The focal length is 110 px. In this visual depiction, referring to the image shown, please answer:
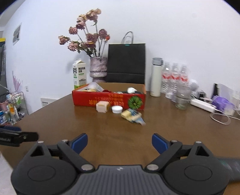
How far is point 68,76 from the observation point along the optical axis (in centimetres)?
94.2

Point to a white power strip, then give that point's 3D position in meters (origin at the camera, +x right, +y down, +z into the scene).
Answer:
[202,105], at (0.430, -0.017, 0.469)

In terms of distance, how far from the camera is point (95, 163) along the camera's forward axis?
207mm

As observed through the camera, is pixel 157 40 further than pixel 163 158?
Yes

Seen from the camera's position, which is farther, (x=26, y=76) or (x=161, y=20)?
(x=26, y=76)

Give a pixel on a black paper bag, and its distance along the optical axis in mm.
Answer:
[127, 62], 663 mm

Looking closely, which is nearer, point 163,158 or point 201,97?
point 163,158

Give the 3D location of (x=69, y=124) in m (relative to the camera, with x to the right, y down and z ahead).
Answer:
(-0.169, 0.056, 0.342)

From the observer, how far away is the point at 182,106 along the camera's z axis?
0.468 meters

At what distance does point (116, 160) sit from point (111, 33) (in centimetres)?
82.7

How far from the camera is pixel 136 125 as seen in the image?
1.140 ft

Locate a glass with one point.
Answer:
(181, 99)

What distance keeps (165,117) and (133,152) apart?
22.0cm

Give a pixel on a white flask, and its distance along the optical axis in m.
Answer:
(156, 76), 0.606 m

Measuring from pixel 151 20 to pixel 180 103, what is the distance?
615 millimetres

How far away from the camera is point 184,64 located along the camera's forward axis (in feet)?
2.121

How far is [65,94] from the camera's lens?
3.365ft

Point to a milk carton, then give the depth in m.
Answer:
[79,73], 0.675 m

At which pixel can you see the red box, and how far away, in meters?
[108,99], 0.454 meters

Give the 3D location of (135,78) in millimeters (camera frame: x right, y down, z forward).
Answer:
(91, -187, 680)

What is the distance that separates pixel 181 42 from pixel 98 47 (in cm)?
57.9

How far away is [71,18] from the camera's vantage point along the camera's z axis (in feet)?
2.323

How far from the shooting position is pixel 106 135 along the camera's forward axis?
0.300m
